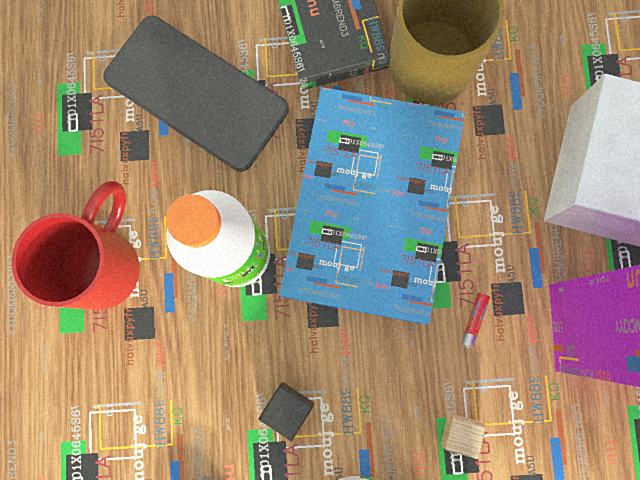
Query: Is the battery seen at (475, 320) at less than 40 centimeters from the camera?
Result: No
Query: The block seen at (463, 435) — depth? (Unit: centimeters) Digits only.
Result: 49.2
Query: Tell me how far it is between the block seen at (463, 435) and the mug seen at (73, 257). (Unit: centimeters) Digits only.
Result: 34.4
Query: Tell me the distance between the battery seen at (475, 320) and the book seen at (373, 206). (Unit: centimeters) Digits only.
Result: 12.2
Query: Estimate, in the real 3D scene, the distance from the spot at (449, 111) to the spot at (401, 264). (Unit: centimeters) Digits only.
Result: 13.1
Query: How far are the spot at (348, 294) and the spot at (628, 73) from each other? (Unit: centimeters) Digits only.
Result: 30.5
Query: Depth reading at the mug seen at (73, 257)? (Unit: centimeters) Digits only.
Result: 54.1
